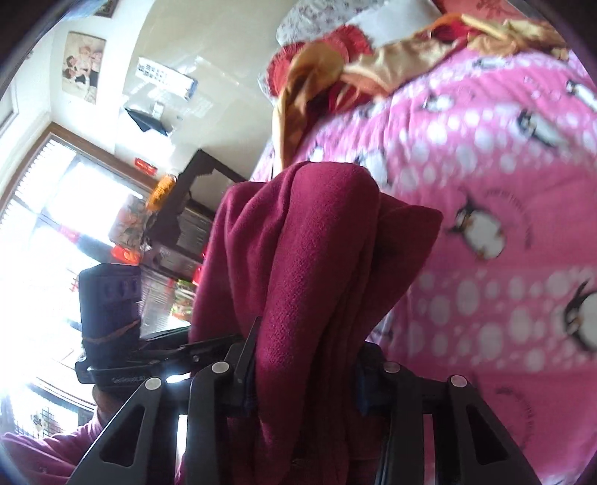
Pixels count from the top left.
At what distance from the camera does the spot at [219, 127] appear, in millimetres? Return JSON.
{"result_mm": 1353}
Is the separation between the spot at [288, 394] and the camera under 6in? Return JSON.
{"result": true}
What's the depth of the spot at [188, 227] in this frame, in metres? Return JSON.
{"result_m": 2.282}
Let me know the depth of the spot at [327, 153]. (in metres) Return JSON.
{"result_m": 0.286}
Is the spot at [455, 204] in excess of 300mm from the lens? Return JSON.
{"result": false}
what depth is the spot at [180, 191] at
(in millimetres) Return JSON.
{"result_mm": 1456}
